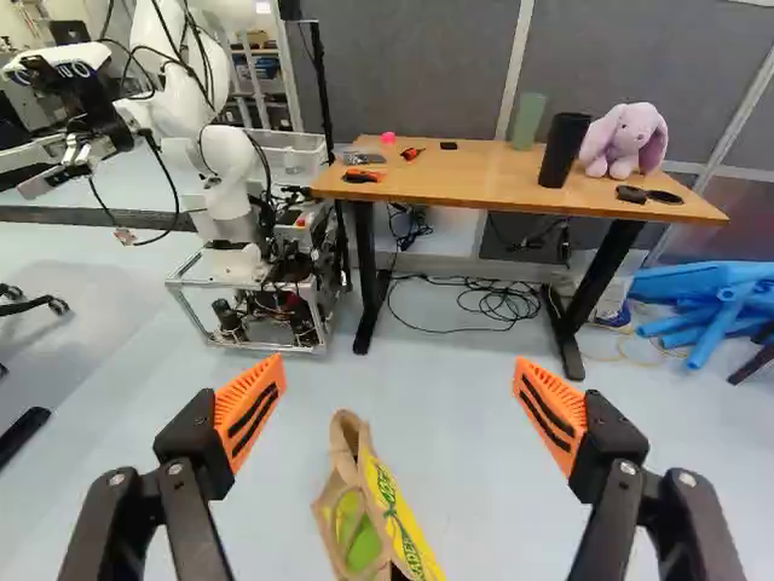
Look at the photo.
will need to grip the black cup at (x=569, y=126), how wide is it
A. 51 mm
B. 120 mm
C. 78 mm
C
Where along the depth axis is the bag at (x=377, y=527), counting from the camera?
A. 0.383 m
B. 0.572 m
B
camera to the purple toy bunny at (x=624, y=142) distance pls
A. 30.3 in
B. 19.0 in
A
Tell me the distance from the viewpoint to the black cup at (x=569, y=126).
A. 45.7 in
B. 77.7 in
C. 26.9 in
C
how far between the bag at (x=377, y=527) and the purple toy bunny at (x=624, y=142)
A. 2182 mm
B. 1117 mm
B
